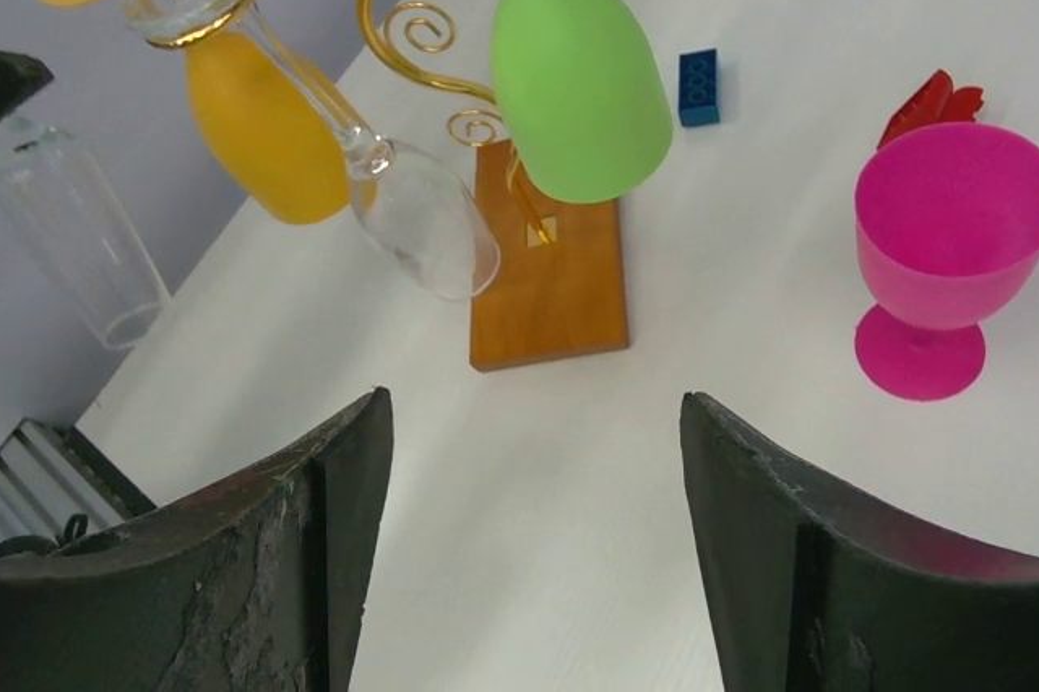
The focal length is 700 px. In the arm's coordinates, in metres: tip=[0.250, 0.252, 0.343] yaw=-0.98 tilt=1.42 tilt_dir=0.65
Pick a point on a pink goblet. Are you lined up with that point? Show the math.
Pink goblet: pixel (961, 187)
Where the gripper would land if lowered straight down: (723, 613)
Gap right in the picture ~ 0.153 m
Gap up in the picture ~ 0.166 m
Picture right, in the arm's axes = (cos(yaw), sin(yaw)) = (cos(-0.98), sin(-0.98)) = (0.557, -0.830)
Picture up, in the arm's axes = (-sin(yaw), cos(yaw)) = (0.830, 0.557)
Move = gap right * picture right + gap up * picture up = 0.153 * (0.557, -0.830) + 0.166 * (0.830, 0.557) = (0.223, -0.035) m
Goal = tip + move = (0.250, 0.252) + (0.223, -0.035) = (0.473, 0.217) m
Length of the move = sqrt(0.223**2 + (-0.035)**2) = 0.226 m
Lined up (within 0.02 m)? 0.226 >= 0.02, so no
